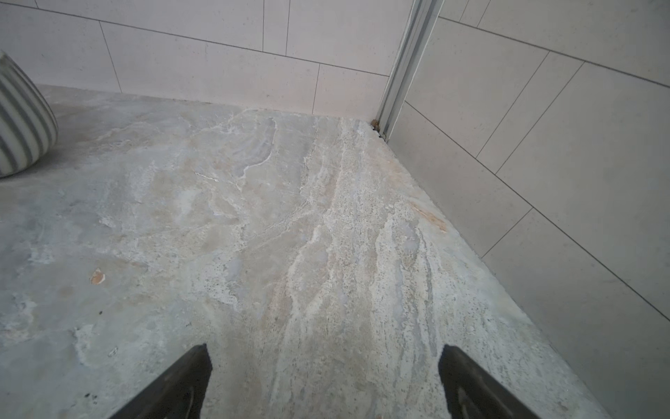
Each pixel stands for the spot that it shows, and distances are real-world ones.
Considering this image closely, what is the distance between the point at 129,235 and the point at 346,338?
0.606 feet

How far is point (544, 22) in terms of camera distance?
0.256 m

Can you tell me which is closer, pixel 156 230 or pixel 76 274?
pixel 76 274

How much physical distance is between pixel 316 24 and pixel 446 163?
0.296 metres

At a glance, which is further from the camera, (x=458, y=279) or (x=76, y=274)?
(x=458, y=279)

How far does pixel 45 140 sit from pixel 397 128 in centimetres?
50.2

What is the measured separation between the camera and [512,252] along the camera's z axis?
0.294 metres

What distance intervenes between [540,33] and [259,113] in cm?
36.7

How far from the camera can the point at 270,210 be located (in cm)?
24.0

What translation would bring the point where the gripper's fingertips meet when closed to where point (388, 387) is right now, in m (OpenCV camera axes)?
(0.044, 0.048, 0.058)

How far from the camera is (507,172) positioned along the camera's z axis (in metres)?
0.296

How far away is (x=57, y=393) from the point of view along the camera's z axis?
11.8 cm

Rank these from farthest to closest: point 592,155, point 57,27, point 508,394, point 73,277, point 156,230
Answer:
1. point 57,27
2. point 592,155
3. point 156,230
4. point 73,277
5. point 508,394

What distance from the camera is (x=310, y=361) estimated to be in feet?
0.502

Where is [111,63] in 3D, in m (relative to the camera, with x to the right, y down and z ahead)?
(-0.306, -0.222, 0.343)

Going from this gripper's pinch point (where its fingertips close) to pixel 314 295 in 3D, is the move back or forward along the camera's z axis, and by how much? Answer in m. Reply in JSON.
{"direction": "forward", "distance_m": 0.091}

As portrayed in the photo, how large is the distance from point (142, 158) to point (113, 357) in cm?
19.7

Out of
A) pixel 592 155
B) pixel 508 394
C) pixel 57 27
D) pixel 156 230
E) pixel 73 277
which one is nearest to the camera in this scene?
pixel 508 394

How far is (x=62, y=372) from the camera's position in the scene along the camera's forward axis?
0.124 metres

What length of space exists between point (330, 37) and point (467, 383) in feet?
1.536

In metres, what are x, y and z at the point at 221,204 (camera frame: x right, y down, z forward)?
(-0.100, -0.020, 0.232)

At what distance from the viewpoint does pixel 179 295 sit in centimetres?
16.4

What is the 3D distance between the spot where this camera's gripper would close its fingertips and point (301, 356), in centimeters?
6.8

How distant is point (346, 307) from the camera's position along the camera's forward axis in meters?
0.185

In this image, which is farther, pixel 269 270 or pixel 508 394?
pixel 269 270

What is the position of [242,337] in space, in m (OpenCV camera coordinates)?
(-0.052, 0.068, 0.154)

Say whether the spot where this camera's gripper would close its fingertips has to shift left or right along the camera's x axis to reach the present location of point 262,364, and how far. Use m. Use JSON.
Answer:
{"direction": "left", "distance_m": 0.036}
